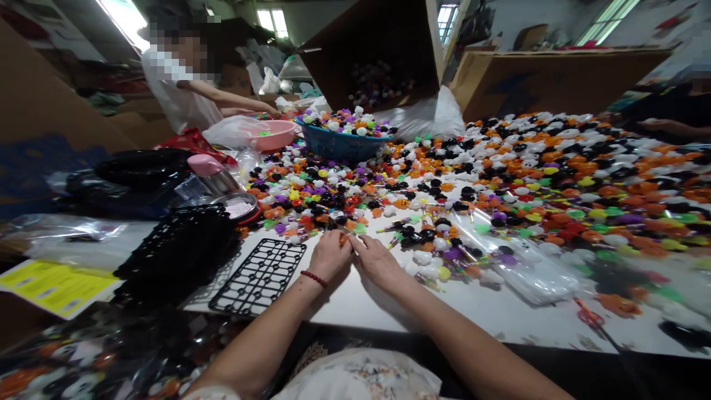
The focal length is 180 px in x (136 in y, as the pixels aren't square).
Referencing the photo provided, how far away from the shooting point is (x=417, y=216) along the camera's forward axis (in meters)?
0.55

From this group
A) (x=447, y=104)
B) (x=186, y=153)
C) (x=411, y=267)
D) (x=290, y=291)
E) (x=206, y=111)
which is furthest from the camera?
(x=206, y=111)

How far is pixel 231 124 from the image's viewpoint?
75.0 cm

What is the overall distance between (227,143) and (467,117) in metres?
1.23

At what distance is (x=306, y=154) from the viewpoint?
2.400 feet

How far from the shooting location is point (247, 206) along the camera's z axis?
0.55 m

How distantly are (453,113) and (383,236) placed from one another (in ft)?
2.68

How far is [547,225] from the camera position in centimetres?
48.2

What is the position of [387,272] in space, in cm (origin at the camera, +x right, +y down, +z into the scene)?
(6.8, 17.4, 32.2)

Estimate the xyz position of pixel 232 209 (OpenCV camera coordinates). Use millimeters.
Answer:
(-359, 34, 537)

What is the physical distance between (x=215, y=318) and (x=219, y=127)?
3.146 feet

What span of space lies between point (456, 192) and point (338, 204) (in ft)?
1.47

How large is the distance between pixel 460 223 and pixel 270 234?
543 millimetres

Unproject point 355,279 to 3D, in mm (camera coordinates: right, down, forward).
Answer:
(12, 233, 395)

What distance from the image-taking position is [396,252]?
17.66 inches

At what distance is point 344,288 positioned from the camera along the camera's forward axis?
0.38m

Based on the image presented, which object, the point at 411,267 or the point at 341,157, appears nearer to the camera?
the point at 411,267

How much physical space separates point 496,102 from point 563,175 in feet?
2.22

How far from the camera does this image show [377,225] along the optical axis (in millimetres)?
528

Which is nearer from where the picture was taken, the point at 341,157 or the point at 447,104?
the point at 341,157

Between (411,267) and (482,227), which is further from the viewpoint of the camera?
(482,227)

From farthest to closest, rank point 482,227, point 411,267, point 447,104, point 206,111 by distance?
point 206,111, point 447,104, point 482,227, point 411,267

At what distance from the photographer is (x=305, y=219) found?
47.9 centimetres
